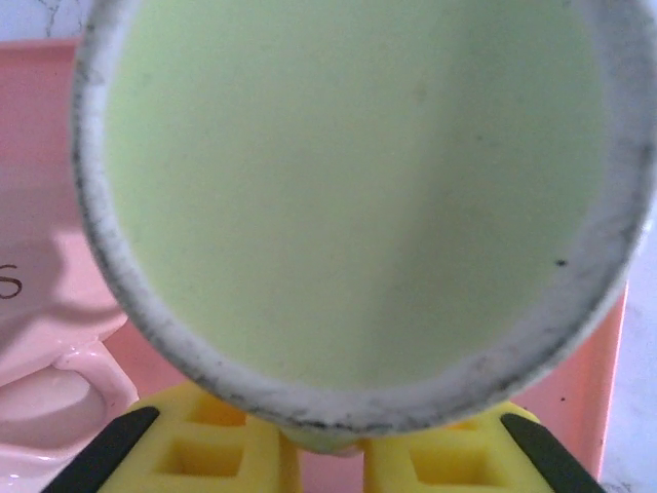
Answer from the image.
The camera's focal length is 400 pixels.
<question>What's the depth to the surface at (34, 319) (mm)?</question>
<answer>Roughly 127 millimeters.</answer>
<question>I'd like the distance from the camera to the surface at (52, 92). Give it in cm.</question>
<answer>Roughly 16.8 centimeters.</answer>
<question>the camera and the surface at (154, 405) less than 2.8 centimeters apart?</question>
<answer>No.</answer>
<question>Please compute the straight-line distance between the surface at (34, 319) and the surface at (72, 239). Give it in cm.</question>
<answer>Roughly 2.9 centimeters.</answer>
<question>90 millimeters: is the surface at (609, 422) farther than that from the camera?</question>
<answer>Yes.</answer>
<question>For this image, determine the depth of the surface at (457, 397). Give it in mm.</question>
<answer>Roughly 46 millimeters.</answer>
